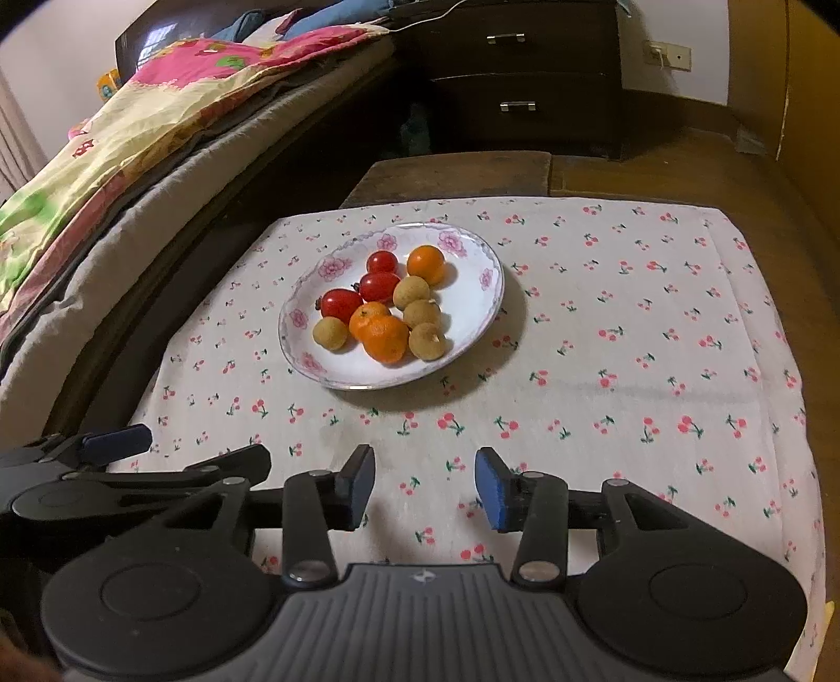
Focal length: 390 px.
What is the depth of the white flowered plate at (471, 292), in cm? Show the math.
Actual span ≈ 18.0 cm
Edges: (282, 349), (499, 262)
Apparent span = √((499 − 282)² + (349 − 262)²) = 234 px
Depth = focal length × actual span / apparent span = 390 × 18.0 / 234 = 30.0 cm
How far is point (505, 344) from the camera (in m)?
0.284
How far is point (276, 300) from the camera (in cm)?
38.5
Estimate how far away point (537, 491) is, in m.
0.088
